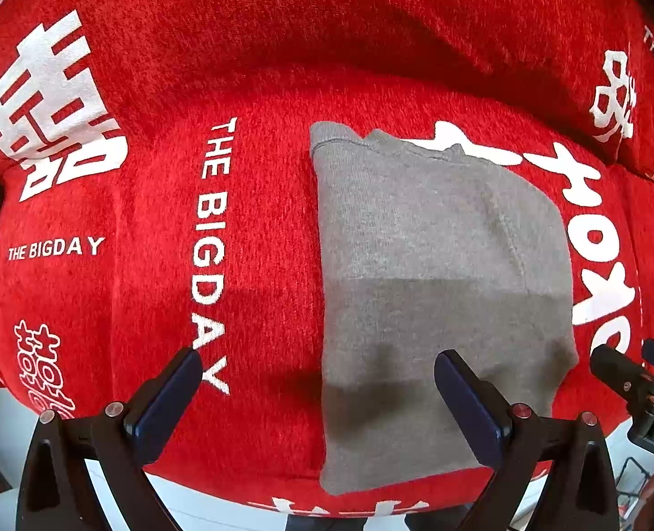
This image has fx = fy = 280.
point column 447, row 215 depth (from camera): 19.8 centimeters
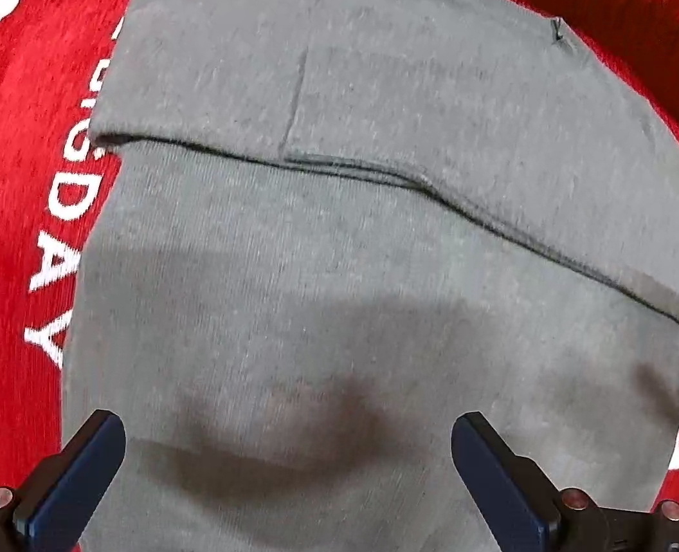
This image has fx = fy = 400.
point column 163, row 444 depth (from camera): 16.4 centimeters
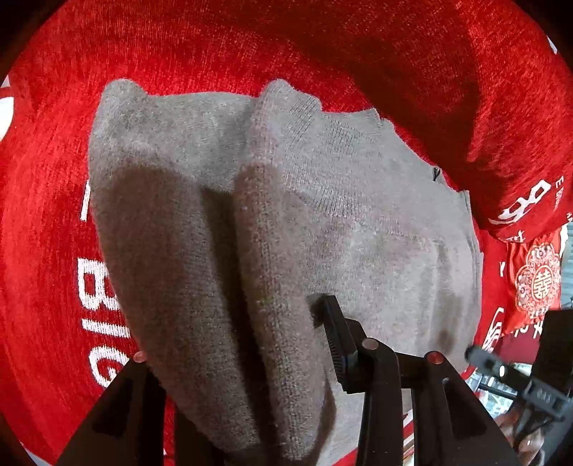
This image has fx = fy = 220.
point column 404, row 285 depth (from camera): 18.0 centimeters
